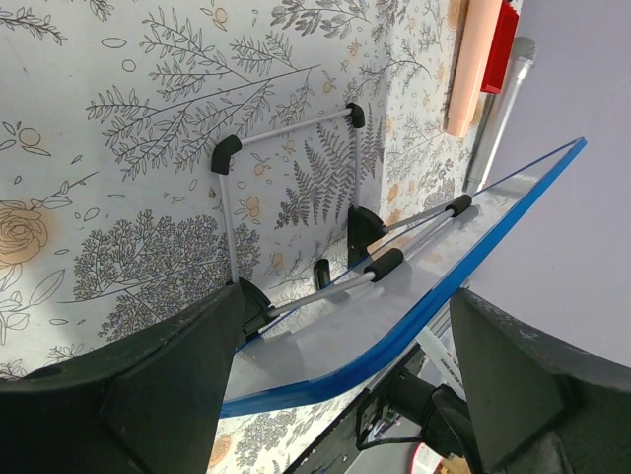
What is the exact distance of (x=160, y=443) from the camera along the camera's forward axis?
8.8 centimetres

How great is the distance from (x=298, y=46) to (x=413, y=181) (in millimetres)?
253

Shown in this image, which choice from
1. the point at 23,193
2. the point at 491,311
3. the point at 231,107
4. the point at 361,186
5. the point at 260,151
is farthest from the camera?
the point at 361,186

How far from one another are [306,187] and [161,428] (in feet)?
0.89

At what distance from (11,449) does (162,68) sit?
20.6cm

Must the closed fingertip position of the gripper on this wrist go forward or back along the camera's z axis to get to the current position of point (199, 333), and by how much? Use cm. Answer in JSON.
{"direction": "back", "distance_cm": 3.9}

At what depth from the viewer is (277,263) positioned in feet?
1.14

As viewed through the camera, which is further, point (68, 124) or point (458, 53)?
point (458, 53)

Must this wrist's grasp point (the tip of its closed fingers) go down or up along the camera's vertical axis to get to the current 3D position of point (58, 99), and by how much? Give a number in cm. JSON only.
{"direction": "up", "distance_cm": 8.0}

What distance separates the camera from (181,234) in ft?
0.87

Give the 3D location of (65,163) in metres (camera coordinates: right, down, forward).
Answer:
(-0.114, -0.034, 0.203)

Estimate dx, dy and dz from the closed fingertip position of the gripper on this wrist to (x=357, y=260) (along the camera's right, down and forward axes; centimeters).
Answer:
(3.3, 0.3, 28.4)

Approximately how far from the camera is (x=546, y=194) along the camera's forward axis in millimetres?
709

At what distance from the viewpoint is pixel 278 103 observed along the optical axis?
0.961ft

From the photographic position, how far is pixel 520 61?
1.858ft

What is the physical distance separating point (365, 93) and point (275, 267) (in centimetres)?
17.0

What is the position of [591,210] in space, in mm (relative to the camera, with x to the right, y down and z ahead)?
(462, -44, 671)

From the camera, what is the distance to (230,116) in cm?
26.5

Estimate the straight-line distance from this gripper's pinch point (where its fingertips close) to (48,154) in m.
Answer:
0.15

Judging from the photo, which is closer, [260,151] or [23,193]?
[23,193]

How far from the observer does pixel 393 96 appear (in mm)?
406

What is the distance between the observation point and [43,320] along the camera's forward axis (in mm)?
216

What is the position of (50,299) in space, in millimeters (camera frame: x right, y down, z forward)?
(-129, 31, 216)

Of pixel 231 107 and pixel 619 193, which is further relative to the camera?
pixel 619 193

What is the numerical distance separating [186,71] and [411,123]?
0.919ft

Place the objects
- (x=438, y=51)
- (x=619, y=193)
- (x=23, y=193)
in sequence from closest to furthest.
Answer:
(x=23, y=193), (x=438, y=51), (x=619, y=193)

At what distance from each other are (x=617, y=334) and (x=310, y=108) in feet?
2.36
